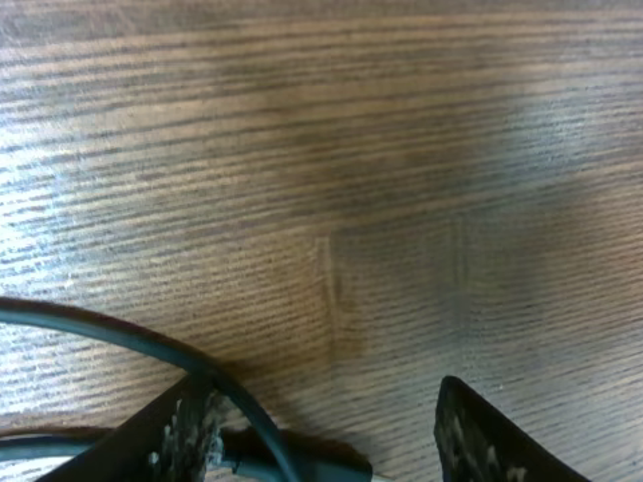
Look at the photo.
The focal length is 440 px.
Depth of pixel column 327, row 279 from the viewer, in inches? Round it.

4 in

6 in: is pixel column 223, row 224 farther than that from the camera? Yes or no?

no

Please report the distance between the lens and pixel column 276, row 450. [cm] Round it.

11 cm

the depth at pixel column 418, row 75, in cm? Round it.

11 cm

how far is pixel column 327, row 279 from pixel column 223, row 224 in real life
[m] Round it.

0.03 m

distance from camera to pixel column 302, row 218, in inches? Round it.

4 in

